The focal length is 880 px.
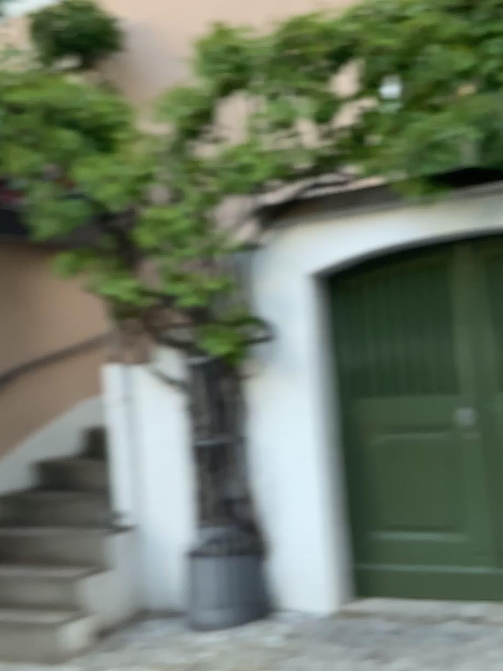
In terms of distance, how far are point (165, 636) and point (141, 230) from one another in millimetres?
2212

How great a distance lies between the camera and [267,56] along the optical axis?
15.7 ft

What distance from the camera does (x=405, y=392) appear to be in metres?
4.78

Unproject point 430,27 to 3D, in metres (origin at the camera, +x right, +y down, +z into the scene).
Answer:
(0.91, -1.57, 4.41)

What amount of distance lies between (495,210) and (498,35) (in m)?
0.86

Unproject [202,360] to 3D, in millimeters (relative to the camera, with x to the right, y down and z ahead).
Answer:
(-277, 141, 4973)

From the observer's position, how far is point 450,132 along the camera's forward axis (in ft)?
13.9

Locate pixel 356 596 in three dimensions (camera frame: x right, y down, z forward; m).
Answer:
(0.58, 1.42, 4.84)

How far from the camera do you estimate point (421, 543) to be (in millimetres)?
4704

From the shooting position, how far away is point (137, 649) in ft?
15.1

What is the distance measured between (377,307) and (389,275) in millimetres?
193

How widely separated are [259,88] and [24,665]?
332cm

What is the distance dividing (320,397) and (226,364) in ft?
1.84

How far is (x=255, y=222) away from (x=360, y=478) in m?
1.54

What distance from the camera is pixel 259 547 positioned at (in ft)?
16.3

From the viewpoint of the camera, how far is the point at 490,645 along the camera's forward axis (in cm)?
396

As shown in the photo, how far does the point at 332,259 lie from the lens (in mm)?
4777

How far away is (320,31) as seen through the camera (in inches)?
183
